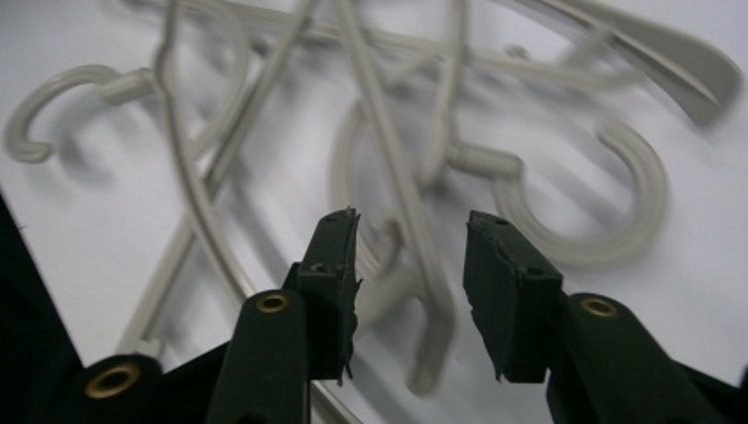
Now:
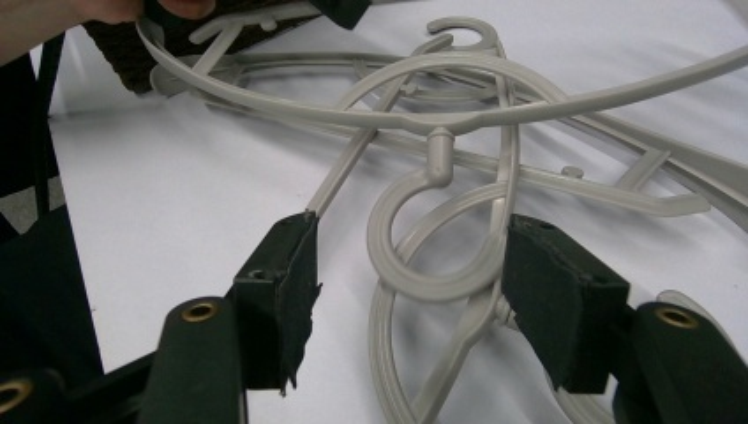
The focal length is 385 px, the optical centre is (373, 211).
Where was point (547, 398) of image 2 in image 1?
hidden
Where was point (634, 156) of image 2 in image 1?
[580, 32]
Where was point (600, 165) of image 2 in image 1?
[546, 42]
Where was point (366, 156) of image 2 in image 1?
[300, 45]
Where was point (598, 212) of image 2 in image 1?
[542, 94]
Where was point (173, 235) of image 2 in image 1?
[98, 150]
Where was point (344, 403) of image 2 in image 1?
hidden
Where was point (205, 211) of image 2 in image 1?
[130, 120]
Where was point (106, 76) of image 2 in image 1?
out of view
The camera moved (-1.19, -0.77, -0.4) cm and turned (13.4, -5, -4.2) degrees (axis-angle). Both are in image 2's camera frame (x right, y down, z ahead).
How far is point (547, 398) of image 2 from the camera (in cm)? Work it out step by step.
In image 1: hidden, so can't triangulate
Depth by eye ~ 15.5 cm
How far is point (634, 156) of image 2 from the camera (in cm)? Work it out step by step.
In image 1: (580, 32)
Lens distortion: small
With the camera's turn undone = (580, 32) rotated by (-13.4, 5, 4.2) degrees = (618, 142)
Disparity in x = 618 - 634 = -16 px
Pixels from centre = 618 - 373 = 245 px
Depth = (focal length * move right - pixels from centre * move ahead) / disparity = (385 * (-1.19) - 245 * (-0.4)) / (-16) = (-458.15 - (-98)) / (-16) = -360.15 / (-16) = 22.5 cm
